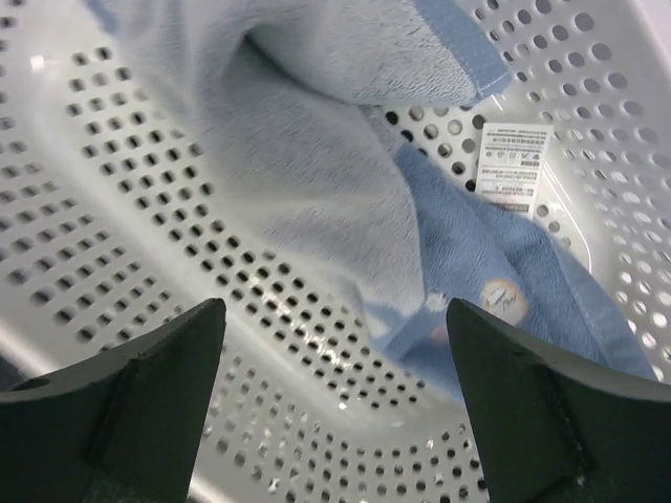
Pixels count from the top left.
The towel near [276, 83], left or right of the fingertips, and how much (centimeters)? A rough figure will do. 2 cm to the left.
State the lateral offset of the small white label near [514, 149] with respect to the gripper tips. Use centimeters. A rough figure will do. 9 cm to the right.
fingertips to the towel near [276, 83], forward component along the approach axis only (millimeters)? About 71 mm, forward only.
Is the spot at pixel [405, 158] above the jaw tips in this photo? Yes.
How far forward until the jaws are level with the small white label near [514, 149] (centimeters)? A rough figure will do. Around 8 cm forward.
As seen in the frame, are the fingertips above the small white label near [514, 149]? No.
